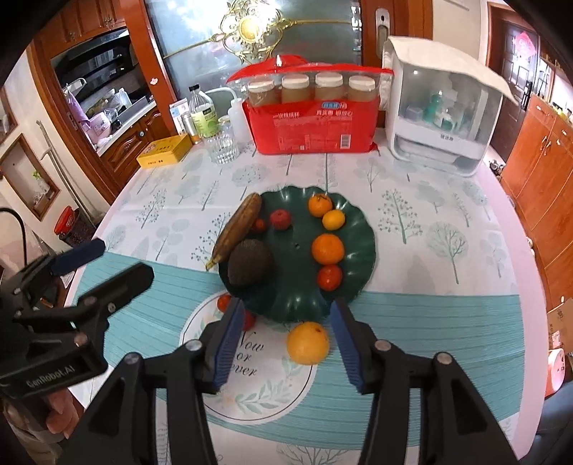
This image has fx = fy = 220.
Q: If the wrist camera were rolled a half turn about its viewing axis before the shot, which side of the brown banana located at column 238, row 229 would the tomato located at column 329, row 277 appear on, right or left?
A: Left.
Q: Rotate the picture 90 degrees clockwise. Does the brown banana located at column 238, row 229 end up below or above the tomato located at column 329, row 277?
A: Above.
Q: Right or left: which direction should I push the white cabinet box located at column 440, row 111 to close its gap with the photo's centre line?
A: Left.
